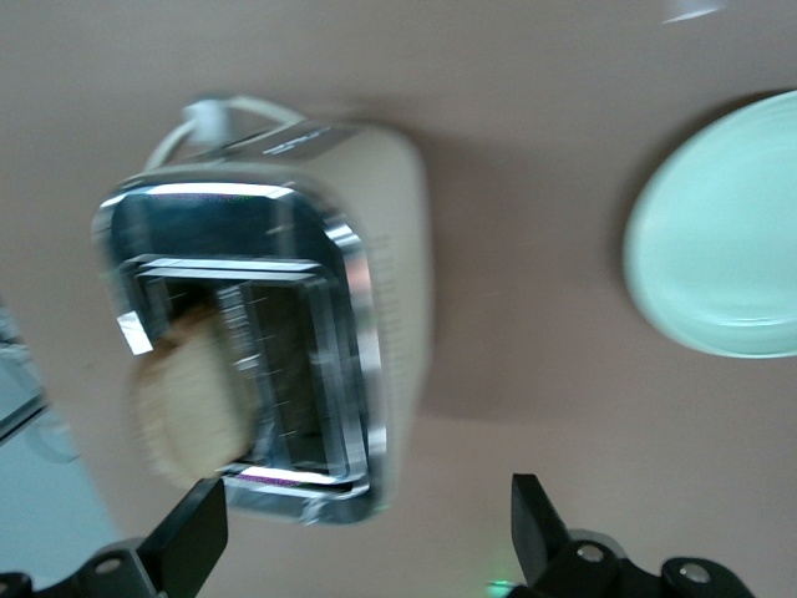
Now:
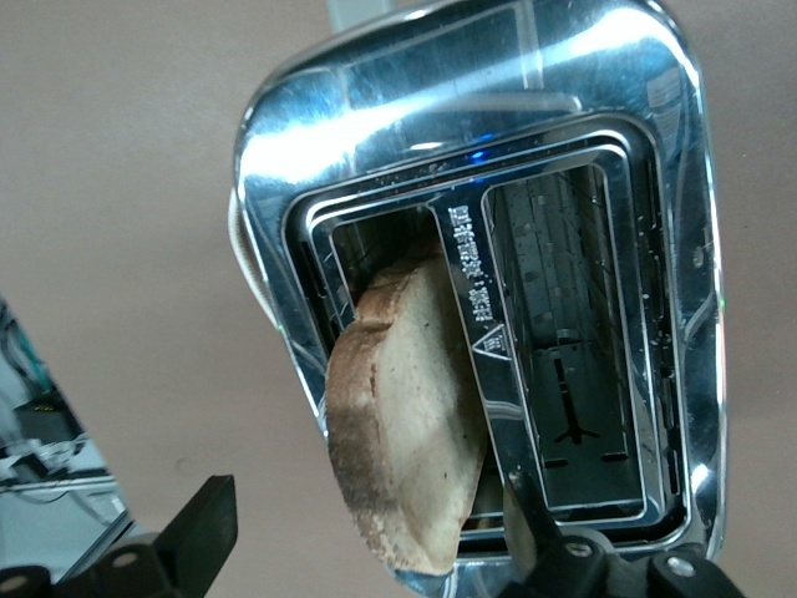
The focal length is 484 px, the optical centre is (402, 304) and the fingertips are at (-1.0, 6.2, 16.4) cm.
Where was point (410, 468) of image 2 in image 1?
[182, 426]
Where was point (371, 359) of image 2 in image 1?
[160, 365]
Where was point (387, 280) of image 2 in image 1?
[195, 310]
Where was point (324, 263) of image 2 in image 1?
[150, 293]
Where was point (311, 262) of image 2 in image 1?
[143, 289]
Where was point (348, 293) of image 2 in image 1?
[164, 313]
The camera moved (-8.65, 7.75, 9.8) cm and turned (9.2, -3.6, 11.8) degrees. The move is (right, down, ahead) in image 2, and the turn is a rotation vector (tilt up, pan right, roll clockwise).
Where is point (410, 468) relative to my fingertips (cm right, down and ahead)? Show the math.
Match in image 1: (182, 426)
Lens distortion: small
Corrected for the turn = (182, 426) rotated by (-9.2, 3.6, -11.8) degrees = (244, 550)
Shift in x = 244 − 410 = -166 px
Pixels from centre = 244 − 402 = -158 px
Depth = (focal length × move right − pixels from centre × move ahead) / shift = (484 × (-8.65) − (-158) × 9.8) / (-166) = (-4186.6 − (-1548.4)) / (-166) = -2638.2 / (-166) = 15.9 cm
Right of the camera = (x − centre x) × depth / focal length = (410 − 402) × 15.9 / 484 = 0.3 cm
Down from the camera = (y − centre y) × depth / focal length = (468 − 304) × 15.9 / 484 = 5.4 cm
Offset = (right, down, depth) − fingertips = (0.3, 5.4, 15.9) − (-1.0, 6.2, 16.4) = (1.3, -0.8, -0.5) cm
Would closing now pinch that exact spot? yes
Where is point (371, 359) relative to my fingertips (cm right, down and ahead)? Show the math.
Match in image 1: (160, 365)
Lens distortion: small
Corrected for the turn = (160, 365) rotated by (-9.2, 3.6, -11.8) degrees = (213, 489)
Shift in x = 213 − 371 = -158 px
Pixels from centre = 213 − 402 = -189 px
Depth = (focal length × move right − pixels from centre × move ahead) / shift = (484 × (-8.65) − (-189) × 9.8) / (-158) = (-4186.6 − (-1852.2)) / (-158) = -2334.4 / (-158) = 14.8 cm
Right of the camera = (x − centre x) × depth / focal length = (371 − 402) × 14.8 / 484 = -0.9 cm
Down from the camera = (y − centre y) × depth / focal length = (359 − 304) × 14.8 / 484 = 1.7 cm
Offset = (right, down, depth) − fingertips = (-0.9, 1.7, 14.8) − (-1.0, 6.2, 16.4) = (0.1, -4.5, -1.6) cm
Would closing now pinch that exact spot? no
